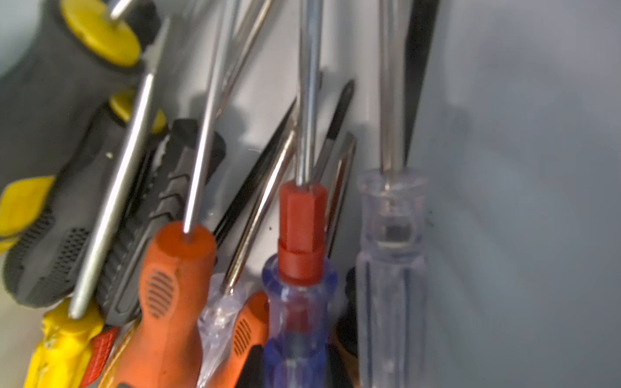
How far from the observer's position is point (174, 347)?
83 millimetres

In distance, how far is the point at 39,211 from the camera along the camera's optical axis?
0.257 feet

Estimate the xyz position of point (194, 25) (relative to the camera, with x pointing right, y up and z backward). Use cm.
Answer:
(-3.5, 4.7, -8.6)

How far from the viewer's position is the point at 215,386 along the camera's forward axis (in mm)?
107

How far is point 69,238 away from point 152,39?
2.41 inches

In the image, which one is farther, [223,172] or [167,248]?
[223,172]

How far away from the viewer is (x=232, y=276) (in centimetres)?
11.0

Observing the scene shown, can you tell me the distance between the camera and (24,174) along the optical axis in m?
0.066

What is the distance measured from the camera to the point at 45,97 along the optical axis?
62mm

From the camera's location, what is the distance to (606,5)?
0.070 metres

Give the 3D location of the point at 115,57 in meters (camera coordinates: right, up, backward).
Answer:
(-0.045, 0.030, -0.065)

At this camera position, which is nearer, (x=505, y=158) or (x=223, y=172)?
(x=505, y=158)

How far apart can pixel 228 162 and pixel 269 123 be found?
0.020 m

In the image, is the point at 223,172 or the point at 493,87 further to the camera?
the point at 223,172

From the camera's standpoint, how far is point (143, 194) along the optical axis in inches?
3.42

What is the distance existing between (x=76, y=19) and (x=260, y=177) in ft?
0.200
